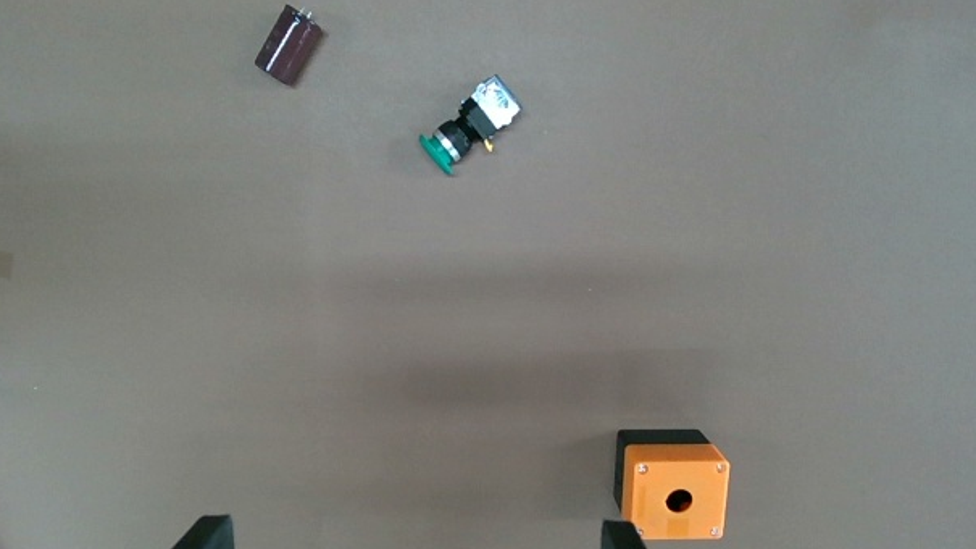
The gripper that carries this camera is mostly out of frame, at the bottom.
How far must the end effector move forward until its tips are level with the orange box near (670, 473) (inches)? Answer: approx. 12.9 inches
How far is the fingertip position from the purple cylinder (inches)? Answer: approx. 16.4 inches
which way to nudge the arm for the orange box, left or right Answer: right
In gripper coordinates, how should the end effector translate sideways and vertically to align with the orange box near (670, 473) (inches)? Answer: 7.1 inches to the right / 4.5 inches down
